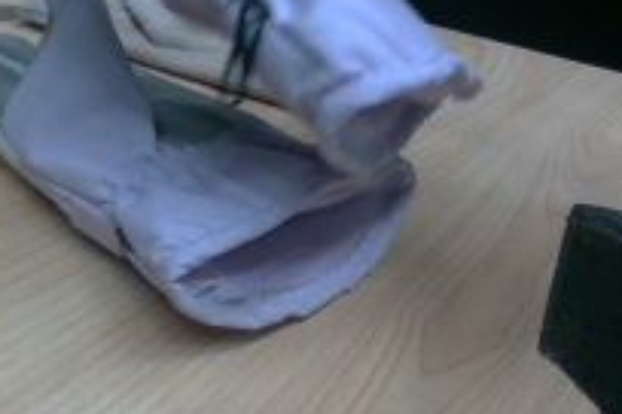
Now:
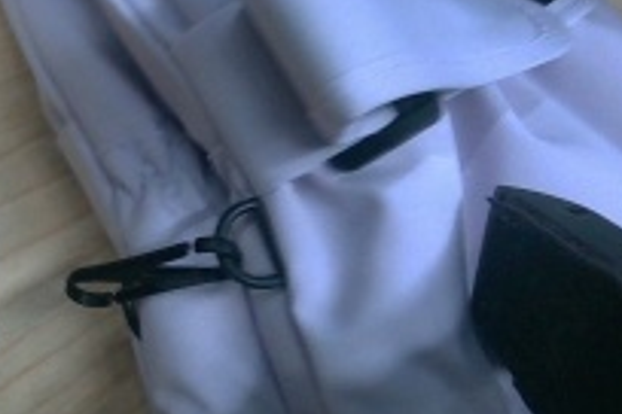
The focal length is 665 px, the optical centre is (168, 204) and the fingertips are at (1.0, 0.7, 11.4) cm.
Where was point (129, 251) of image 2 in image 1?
[126, 222]
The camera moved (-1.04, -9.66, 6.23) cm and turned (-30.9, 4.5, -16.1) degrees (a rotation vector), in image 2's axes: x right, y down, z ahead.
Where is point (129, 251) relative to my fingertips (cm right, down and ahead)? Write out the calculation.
Match in image 1: (126, 222)
Lens distortion: small
With the camera's turn undone = (126, 222) rotated by (30.9, -4.5, 16.1) degrees = (115, -190)
Parallax in y = -190 - 251 = -441 px
Pixels from centre = -190 - 204 = -394 px
Depth = (focal length × move down - pixels from centre × move ahead) / parallax = (665 × (-9.66) - (-394) × 6.23) / (-441) = (-6423.9 - (-2454.62)) / (-441) = -3969.28 / (-441) = 9.0 cm
Right of the camera = (x - centre x) × depth / focal length = (129 - 168) × 9.0 / 665 = -0.5 cm
Down from the camera = (y - centre y) × depth / focal length = (251 - 204) × 9.0 / 665 = 0.6 cm
Offset = (right, down, depth) - fingertips = (-0.5, 0.6, 9.0) - (1.0, 0.7, 11.4) = (-1.5, -0.1, -2.4) cm
Is that point where the fingertips would close? yes
